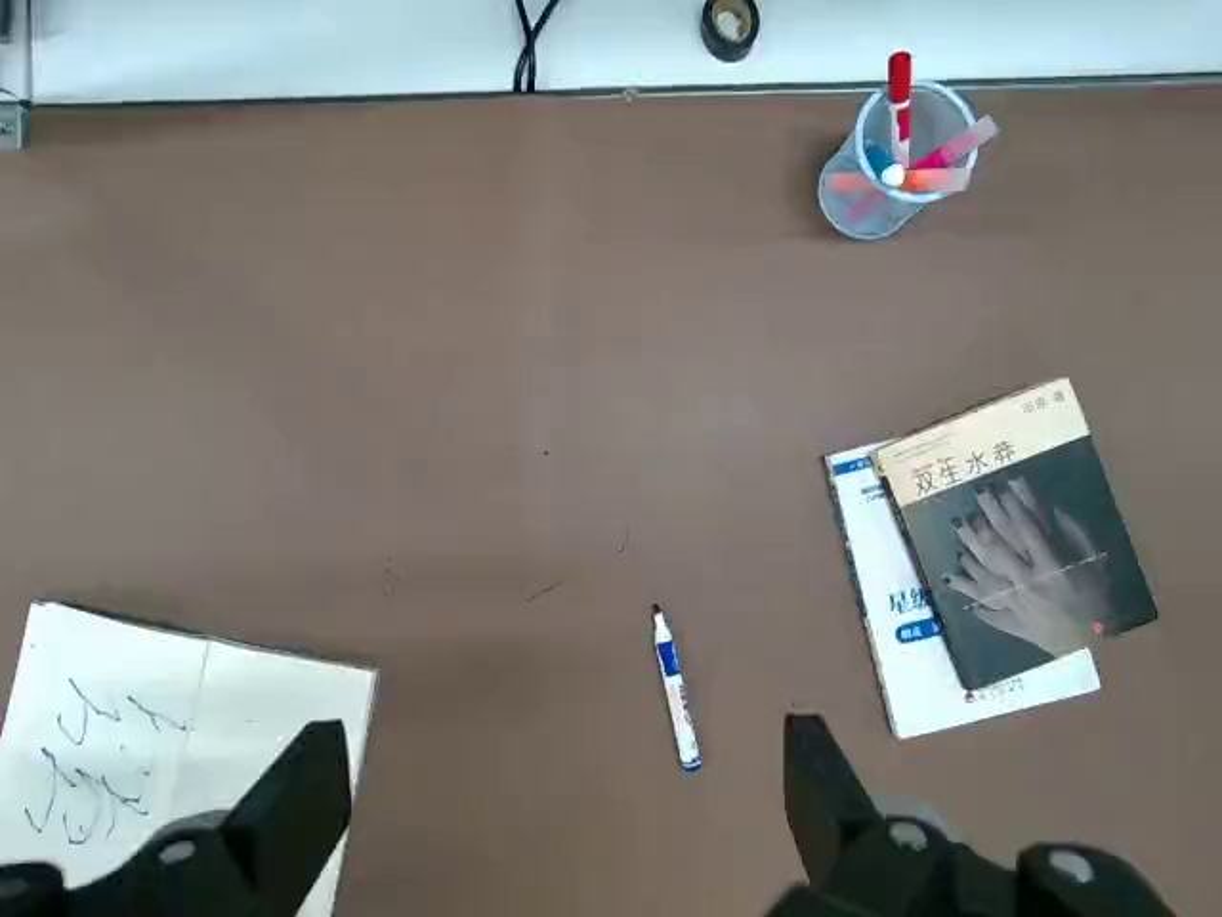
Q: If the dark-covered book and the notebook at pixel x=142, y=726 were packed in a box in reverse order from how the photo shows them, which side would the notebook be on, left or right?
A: right
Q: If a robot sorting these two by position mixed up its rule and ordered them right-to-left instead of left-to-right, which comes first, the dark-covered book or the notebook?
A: the dark-covered book
